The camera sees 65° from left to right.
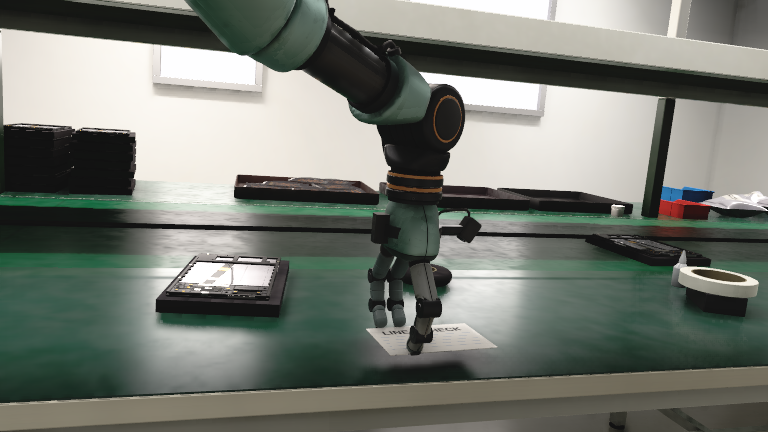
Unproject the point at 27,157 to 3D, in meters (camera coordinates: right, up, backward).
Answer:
(-0.914, 0.150, -1.549)

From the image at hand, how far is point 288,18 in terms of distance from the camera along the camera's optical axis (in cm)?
44.4

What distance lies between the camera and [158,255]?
101.7 cm

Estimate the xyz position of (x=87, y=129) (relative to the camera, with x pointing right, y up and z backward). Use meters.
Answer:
(-0.829, 0.242, -1.690)

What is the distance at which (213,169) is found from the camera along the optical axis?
11.739 ft

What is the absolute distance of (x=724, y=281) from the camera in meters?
0.932

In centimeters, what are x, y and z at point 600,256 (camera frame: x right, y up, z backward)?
(46.7, -8.7, -130.3)

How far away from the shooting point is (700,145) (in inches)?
176.70

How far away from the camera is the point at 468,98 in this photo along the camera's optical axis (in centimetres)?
392.5

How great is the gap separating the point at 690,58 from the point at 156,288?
1.024 metres

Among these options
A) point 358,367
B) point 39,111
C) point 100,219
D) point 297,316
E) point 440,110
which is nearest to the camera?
point 440,110

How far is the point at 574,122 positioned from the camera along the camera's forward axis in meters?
4.171

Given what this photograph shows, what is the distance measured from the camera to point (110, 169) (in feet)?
5.280

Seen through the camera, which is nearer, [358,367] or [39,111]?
[358,367]

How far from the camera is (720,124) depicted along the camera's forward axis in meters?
4.475

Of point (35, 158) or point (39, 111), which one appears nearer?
point (35, 158)

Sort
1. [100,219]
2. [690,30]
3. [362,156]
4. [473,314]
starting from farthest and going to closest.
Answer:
[690,30]
[362,156]
[100,219]
[473,314]

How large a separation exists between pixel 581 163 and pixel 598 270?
128.37 inches

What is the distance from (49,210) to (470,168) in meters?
3.010

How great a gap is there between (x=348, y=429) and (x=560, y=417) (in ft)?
5.815

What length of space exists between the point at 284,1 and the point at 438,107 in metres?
0.206

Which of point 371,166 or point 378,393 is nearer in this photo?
point 378,393

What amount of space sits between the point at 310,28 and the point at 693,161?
15.369 feet
